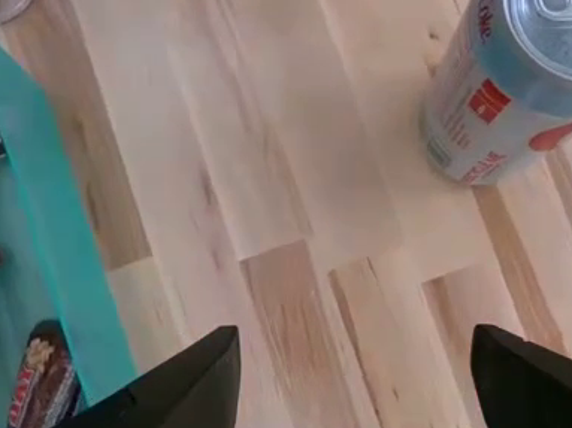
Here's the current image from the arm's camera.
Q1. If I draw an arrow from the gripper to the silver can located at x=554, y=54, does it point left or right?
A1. right

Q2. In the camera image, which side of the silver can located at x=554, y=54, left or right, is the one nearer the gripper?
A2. left

